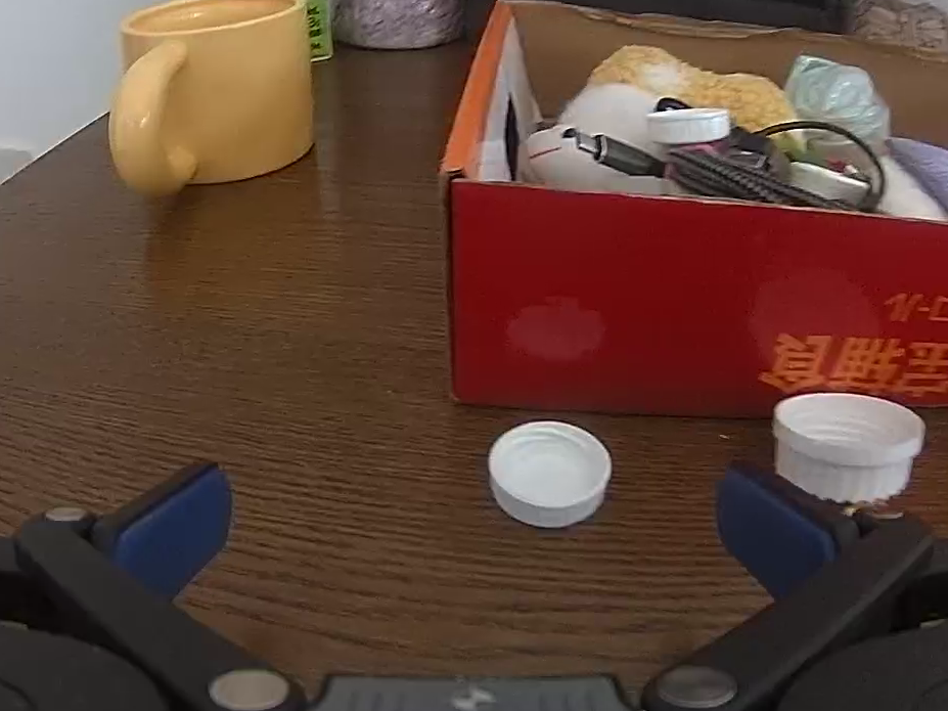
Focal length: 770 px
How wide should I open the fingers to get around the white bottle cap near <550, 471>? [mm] Approximately 30 mm.
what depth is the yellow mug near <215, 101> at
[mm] Estimated at 326 mm.
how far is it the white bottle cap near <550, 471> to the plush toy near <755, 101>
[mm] About 205 mm, straight-line.
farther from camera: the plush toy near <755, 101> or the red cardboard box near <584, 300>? Looks like the plush toy.
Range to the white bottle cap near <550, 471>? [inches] It's 7.3 in away.
